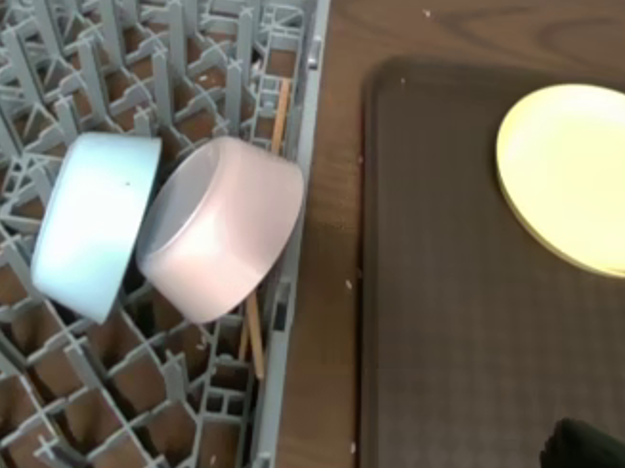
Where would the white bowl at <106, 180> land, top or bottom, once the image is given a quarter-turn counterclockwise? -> bottom
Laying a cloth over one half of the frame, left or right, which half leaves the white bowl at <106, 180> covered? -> left
